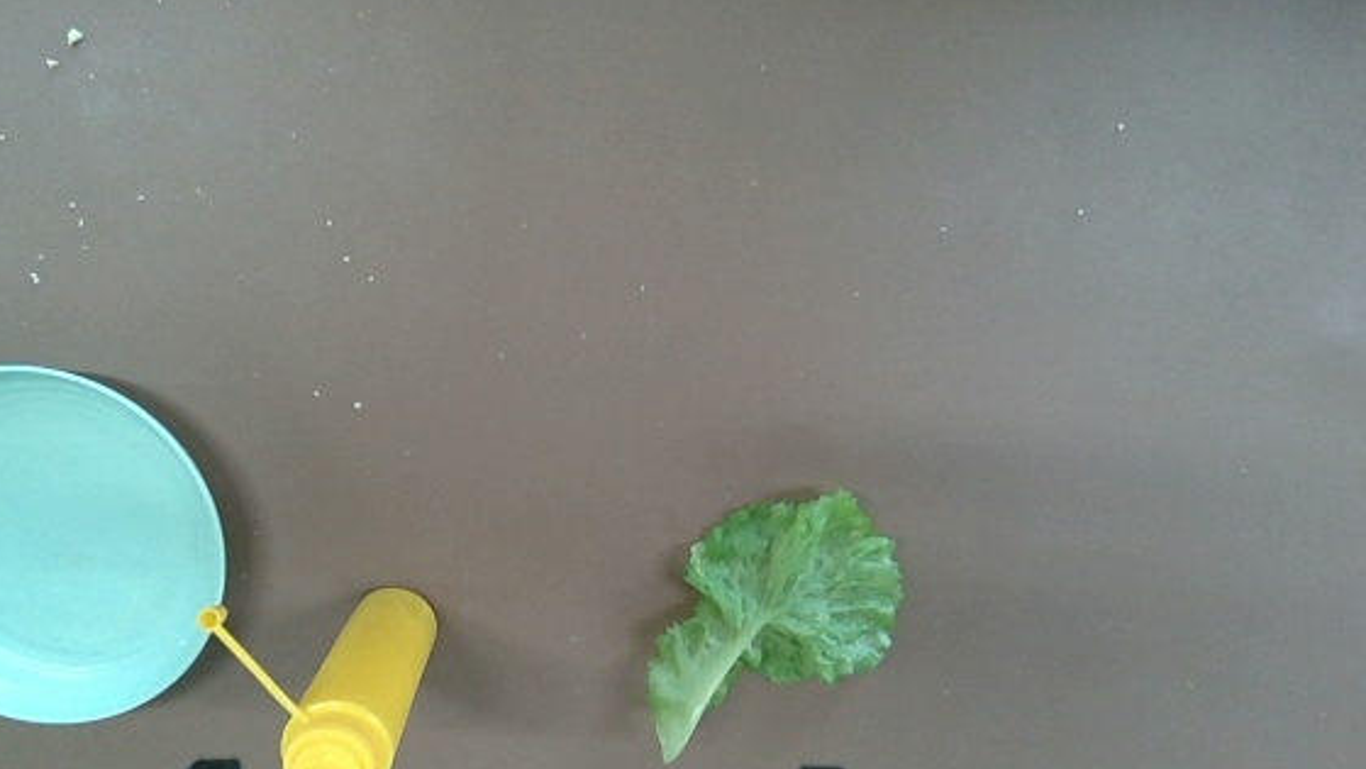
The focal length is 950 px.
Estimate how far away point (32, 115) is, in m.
0.472
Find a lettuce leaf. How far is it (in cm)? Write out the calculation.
Position in the image: (798, 587)
Opposite edges: (651, 660), (895, 547)
Apparent size = √((895 - 651)² + (660 - 547)²) = 269 px
Physical size ≈ 14.7 cm
Distance = focal length · physical size / apparent size = 950 · 14.7 / 269 = 51.9 cm
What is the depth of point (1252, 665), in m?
0.543
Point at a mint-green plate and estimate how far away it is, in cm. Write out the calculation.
Position in the image: (35, 530)
Opposite edges: (35, 367), (35, 721)
Apparent size = 721 - 367 = 354 px
Physical size ≈ 19.7 cm
Distance = focal length · physical size / apparent size = 950 · 19.7 / 354 = 52.9 cm
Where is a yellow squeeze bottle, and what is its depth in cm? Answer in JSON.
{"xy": [345, 731], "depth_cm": 38.4}
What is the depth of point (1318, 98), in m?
0.478
